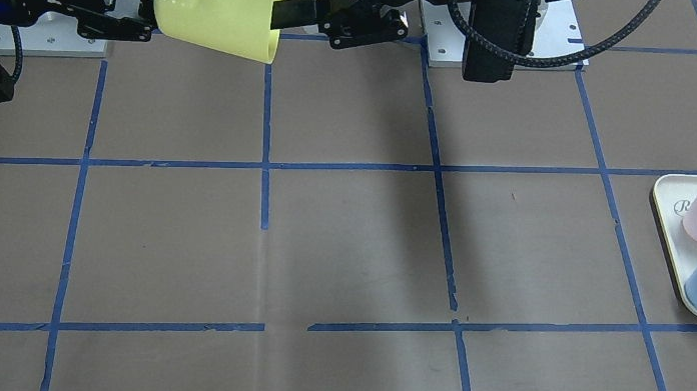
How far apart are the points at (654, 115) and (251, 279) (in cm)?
65.1
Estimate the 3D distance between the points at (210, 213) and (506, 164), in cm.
42.0
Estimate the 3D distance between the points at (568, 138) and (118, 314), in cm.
67.7
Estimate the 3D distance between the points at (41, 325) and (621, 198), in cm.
78.0
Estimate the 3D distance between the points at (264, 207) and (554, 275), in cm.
39.0
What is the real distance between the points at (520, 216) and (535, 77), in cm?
26.2
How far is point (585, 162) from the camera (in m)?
0.993
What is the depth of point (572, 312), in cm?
87.6
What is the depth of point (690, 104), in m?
1.061
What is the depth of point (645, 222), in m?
0.948
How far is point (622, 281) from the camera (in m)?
0.906
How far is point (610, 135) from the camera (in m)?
1.030
